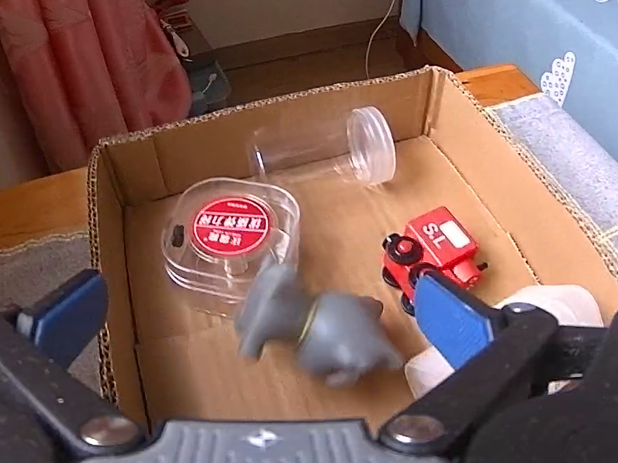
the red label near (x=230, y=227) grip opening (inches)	1.7
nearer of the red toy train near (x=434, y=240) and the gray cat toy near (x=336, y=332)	gray cat toy
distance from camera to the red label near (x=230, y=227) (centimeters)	29.0
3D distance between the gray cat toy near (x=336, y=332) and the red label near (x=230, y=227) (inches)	3.6
